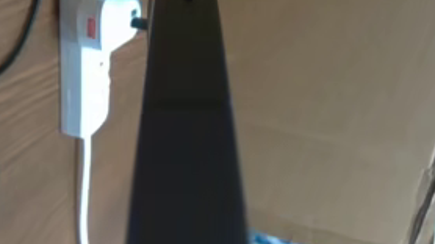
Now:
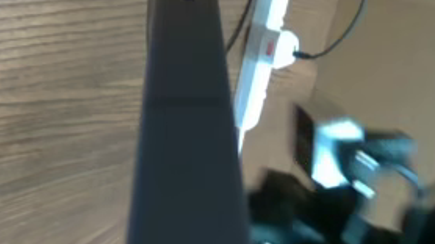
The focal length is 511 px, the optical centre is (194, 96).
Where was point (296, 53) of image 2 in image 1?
[136, 23]
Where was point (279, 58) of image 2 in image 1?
[109, 38]
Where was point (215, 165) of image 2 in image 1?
on the gripper
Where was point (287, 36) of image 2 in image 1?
[116, 2]
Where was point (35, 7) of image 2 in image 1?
out of view
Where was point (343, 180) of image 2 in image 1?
out of view
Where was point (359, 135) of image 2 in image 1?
out of view
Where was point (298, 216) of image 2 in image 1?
out of view
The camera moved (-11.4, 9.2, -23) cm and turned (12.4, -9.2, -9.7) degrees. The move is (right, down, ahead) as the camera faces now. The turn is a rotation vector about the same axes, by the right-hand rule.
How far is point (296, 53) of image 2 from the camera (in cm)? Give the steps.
Match in image 1: (136, 23)
Lens distortion: small
Without the rotation = (136, 23) rotated by (-12.4, 9.2, 9.7) degrees = (222, 132)
Shift in y = 132 - 53 = 79 px
Pixels from centre = 132 - 96 = 36 px
Depth = (focal length * move down - pixels from centre * move ahead) / shift = (511 * 9.2 - 36 * (-23)) / 79 = (4701.2 - (-828)) / 79 = 5529.2 / 79 = 70.0 cm
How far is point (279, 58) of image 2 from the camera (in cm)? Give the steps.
Match in image 1: (109, 38)
Lens distortion: small
Without the rotation = (109, 38) rotated by (-12.4, 9.2, 9.7) degrees = (193, 142)
Shift in x = 193 - 279 = -86 px
Pixels from centre = 193 - 194 = -1 px
Depth = (focal length * move right - pixels from centre * move ahead) / shift = (511 * (-11.4) - (-1) * (-23)) / (-86) = (-5825.4 - 23) / (-86) = -5848.4 / (-86) = 68.0 cm
